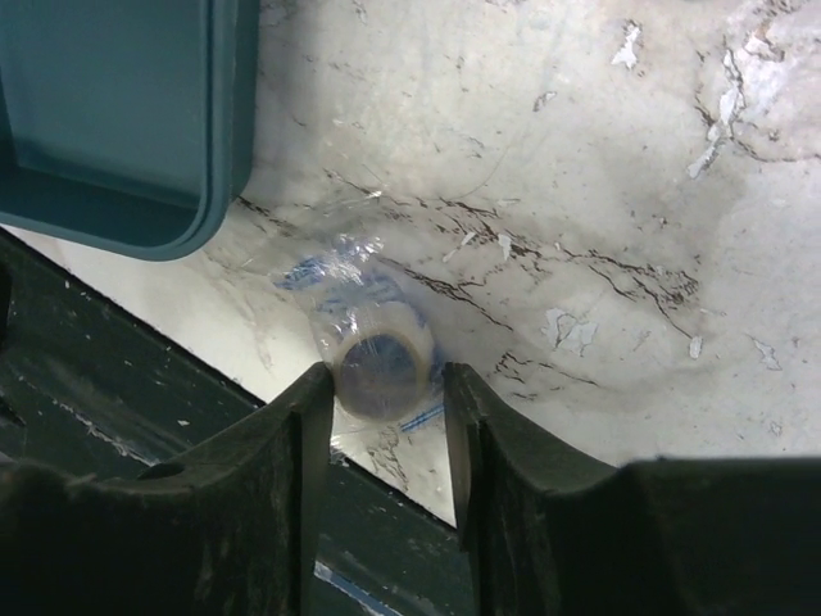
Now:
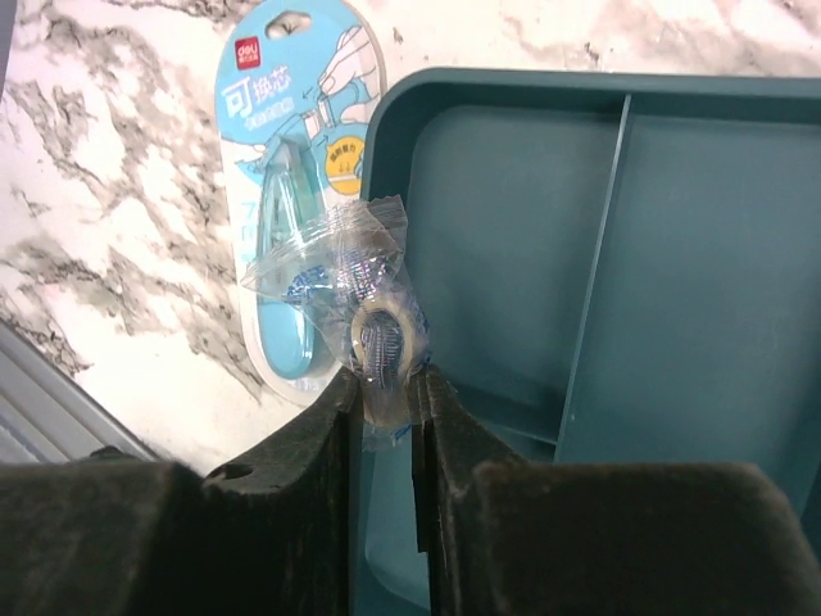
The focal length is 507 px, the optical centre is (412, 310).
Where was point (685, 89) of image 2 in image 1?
out of view
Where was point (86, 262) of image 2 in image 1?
out of view
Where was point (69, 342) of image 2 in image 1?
out of view
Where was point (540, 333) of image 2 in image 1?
out of view
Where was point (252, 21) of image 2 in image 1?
out of view
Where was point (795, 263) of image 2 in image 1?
out of view
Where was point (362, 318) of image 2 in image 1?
moved
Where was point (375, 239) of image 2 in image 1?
moved
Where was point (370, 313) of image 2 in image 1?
moved
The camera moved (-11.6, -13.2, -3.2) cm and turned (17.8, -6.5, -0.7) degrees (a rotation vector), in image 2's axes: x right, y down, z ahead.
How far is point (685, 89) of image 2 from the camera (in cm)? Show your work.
Match in image 1: out of view, so can't triangulate
Depth by eye: about 12.3 cm
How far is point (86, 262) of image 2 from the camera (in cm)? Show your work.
Match in image 1: out of view, so can't triangulate
Depth by eye: about 27.3 cm
